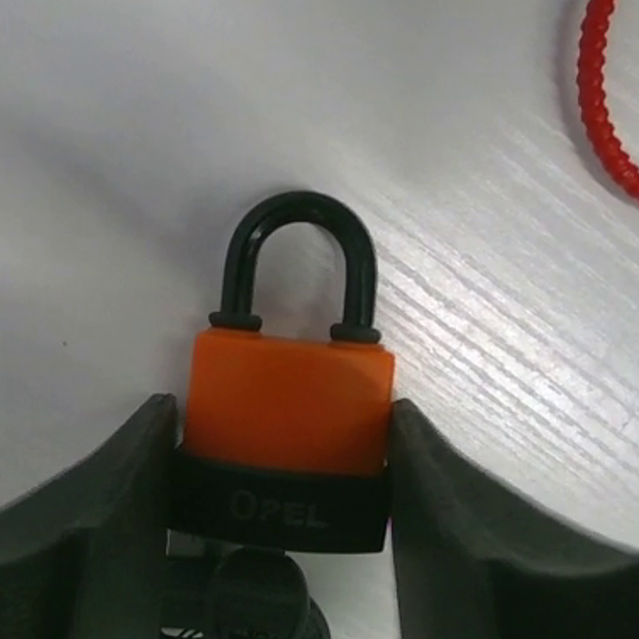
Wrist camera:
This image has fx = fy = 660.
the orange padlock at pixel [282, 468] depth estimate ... 12.8 cm
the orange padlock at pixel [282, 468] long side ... 7.1 cm
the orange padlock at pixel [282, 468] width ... 3.9 cm
